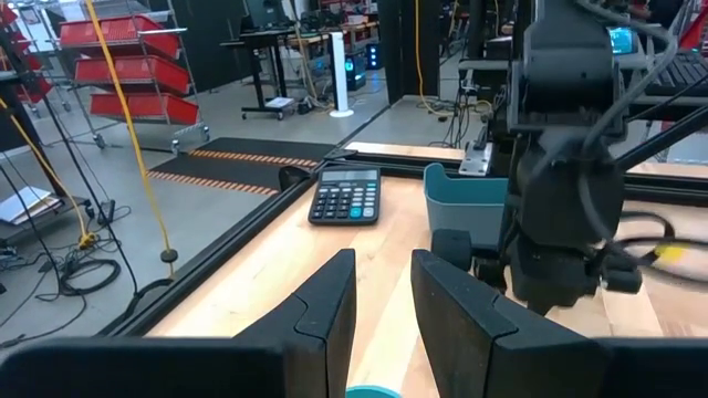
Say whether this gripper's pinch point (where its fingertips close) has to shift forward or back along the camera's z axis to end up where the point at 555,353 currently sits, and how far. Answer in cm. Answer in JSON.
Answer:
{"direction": "back", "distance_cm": 6.5}

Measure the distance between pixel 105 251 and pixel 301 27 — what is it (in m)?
3.764

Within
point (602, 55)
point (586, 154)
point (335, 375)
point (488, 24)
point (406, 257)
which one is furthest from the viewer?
point (488, 24)

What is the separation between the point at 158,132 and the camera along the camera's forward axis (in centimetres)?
426.6

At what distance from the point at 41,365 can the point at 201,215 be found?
8.831ft

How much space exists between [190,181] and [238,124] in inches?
66.09

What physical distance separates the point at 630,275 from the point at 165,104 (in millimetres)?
3988

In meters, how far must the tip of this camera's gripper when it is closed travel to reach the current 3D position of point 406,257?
0.409

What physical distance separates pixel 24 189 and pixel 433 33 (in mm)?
4290

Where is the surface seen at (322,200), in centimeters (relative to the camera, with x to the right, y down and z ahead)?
(-6.1, -0.3, 63.5)

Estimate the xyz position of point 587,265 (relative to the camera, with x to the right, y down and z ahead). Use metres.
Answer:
(0.175, 0.048, 0.269)

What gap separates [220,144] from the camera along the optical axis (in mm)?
3902

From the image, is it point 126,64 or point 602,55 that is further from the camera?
point 126,64

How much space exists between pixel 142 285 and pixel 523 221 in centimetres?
210.5

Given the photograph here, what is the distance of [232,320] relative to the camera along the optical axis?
1.413 ft

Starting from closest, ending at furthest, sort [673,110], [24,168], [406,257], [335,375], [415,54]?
1. [335,375]
2. [406,257]
3. [673,110]
4. [24,168]
5. [415,54]

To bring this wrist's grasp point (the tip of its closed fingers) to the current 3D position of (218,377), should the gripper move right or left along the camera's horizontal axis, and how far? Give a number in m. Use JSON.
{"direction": "left", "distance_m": 0.024}

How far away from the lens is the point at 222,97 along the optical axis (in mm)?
5588

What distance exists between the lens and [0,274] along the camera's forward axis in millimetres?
2086

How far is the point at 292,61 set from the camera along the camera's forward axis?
5.255 meters

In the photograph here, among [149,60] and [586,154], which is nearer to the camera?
[586,154]

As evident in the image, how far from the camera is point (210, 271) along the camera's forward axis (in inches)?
20.11

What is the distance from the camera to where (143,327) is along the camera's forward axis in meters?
0.420

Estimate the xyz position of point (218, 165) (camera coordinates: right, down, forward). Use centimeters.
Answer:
(-130.0, -35.0, 335.6)

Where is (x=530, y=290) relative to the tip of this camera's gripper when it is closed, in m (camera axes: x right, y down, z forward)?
(0.124, 0.049, 0.166)

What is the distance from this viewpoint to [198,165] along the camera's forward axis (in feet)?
11.168

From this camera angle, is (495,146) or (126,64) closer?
(495,146)
